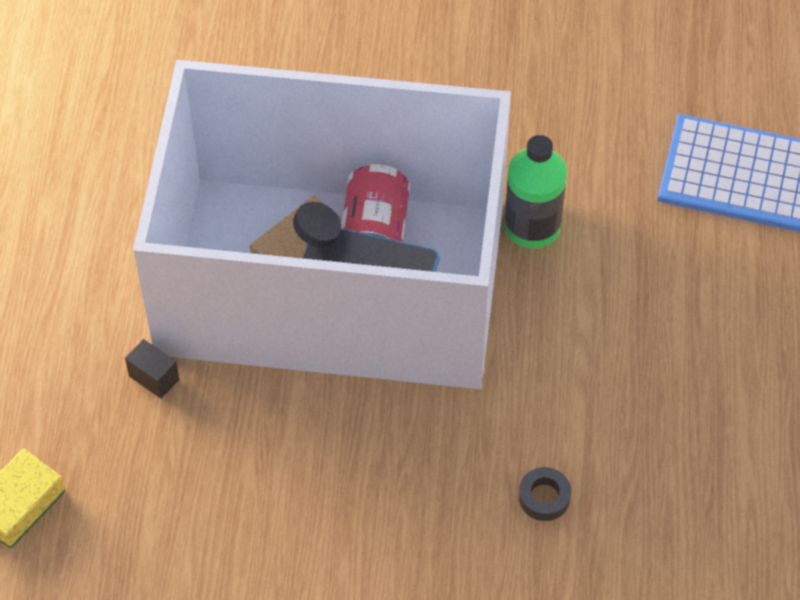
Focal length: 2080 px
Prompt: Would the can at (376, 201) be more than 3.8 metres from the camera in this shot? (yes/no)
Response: No

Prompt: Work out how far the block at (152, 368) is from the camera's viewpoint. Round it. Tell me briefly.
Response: The camera is 2.3 metres from the block at (152, 368).

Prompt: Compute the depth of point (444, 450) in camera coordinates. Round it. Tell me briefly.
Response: It's roughly 2.3 metres from the lens.

